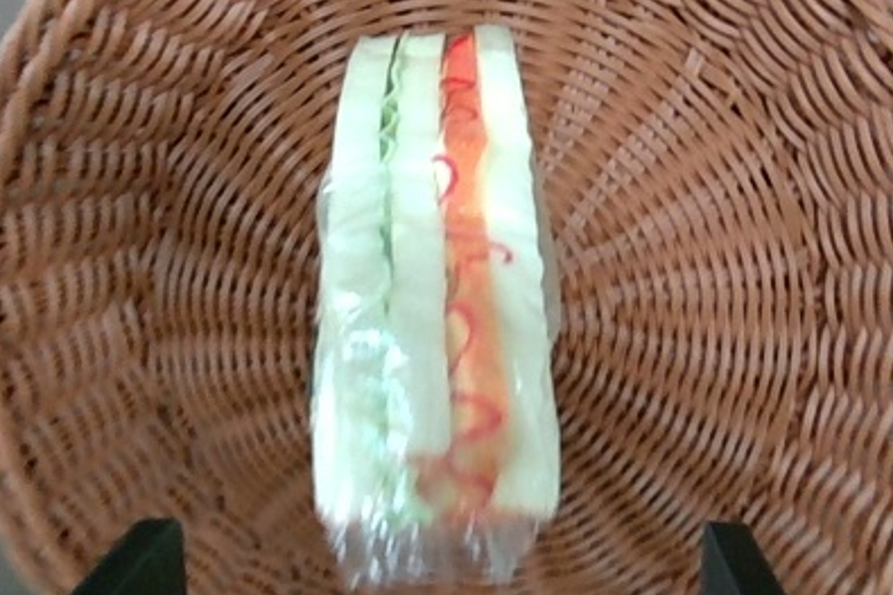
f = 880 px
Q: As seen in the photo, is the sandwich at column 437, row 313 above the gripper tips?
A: yes
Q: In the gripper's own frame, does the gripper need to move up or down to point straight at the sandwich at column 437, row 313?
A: up
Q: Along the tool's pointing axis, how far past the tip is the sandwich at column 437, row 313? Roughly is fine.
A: about 3 cm
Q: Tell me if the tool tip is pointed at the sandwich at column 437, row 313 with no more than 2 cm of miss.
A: no
